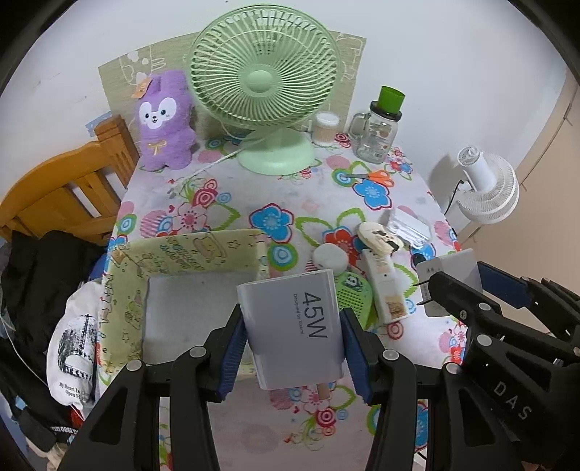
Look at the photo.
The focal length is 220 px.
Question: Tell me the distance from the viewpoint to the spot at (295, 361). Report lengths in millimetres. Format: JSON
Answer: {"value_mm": 94}

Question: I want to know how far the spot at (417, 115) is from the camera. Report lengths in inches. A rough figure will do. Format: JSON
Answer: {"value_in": 20}

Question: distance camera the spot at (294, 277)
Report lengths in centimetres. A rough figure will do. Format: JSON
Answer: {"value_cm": 10}

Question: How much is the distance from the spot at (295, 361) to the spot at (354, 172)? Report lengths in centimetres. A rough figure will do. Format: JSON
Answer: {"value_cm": 44}

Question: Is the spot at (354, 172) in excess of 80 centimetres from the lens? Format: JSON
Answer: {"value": false}

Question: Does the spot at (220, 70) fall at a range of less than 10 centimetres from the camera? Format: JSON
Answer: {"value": false}

